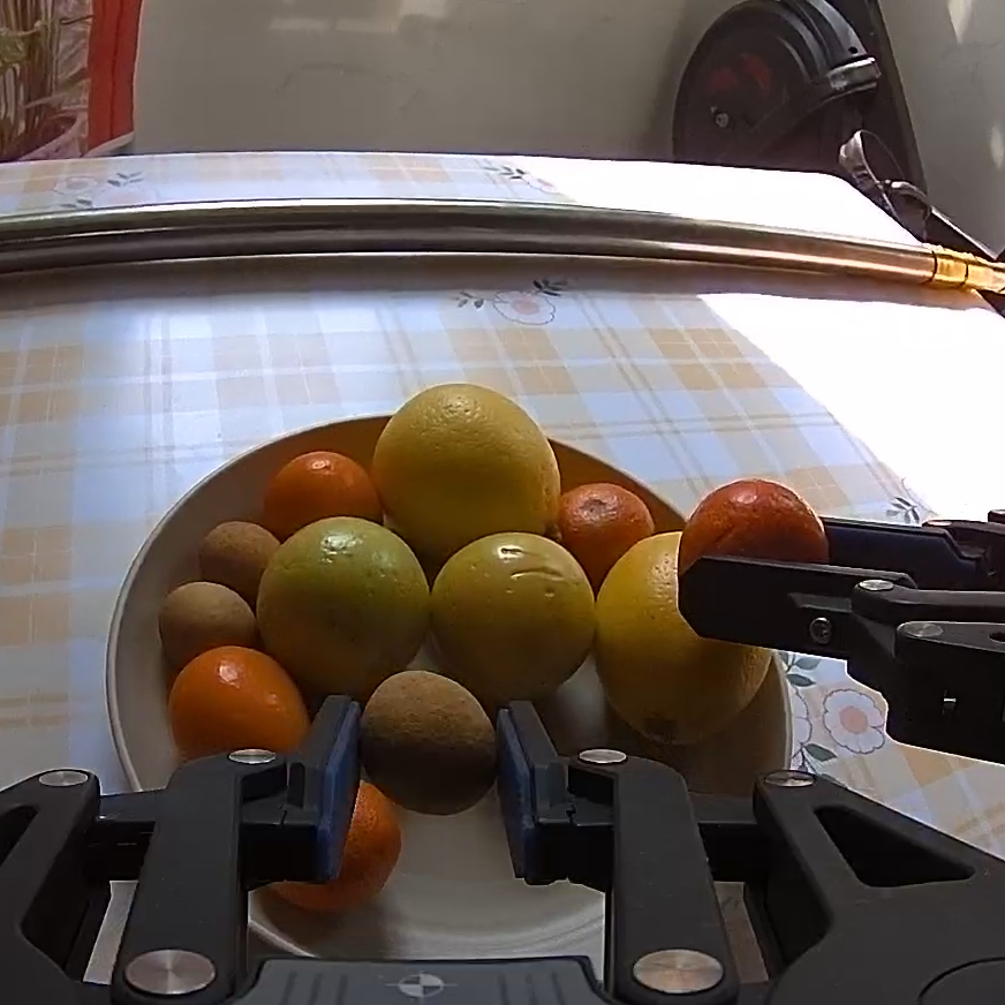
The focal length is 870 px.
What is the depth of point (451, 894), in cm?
20.8
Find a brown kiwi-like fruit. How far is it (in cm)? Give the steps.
Location: (429, 741)
Edge pixels: (428, 672), (428, 814)
Size in the image = 814 − 672 = 142 px
Physical size ≈ 2.4 cm
Distance from the camera = focal length × physical size / size in the image = 870 × 2.4 / 142 = 14.7 cm
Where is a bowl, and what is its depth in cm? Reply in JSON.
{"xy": [454, 897], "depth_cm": 20.8}
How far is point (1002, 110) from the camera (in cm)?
103.6
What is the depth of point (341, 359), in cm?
36.1
